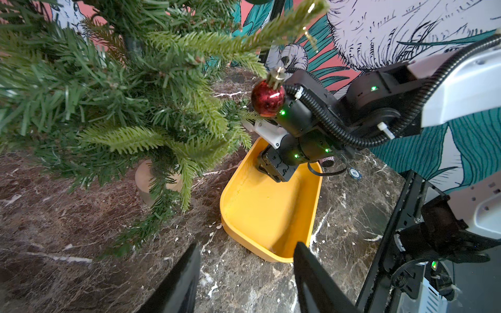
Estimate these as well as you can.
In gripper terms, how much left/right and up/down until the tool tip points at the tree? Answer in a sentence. The alignment correction needed for the tree in the end effector's frame is 10.9 cm left and 5.5 cm up.
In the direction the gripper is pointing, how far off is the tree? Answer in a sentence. Moving straight along its axis, the tool tip reaches the level of the tree after 6.8 cm.
